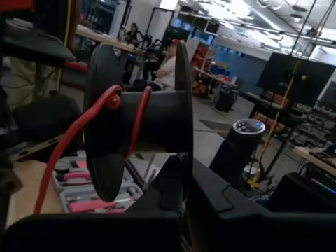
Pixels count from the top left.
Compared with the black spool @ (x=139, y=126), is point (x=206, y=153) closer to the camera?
No.

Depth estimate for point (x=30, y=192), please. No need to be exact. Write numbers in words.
Forty-eight centimetres.

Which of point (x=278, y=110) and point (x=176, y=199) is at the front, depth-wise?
Point (x=176, y=199).

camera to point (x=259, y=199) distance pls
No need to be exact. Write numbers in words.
Two hundred twenty-nine centimetres.

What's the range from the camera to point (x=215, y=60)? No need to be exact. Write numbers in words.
Five hundred forty-three centimetres.

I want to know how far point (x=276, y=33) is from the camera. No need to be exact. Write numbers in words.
Four hundred ninety-five centimetres.

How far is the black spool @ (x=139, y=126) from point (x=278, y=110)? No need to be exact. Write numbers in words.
Two hundred fifty-two centimetres.

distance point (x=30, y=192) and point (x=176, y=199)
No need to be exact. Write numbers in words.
Fifty-three centimetres.

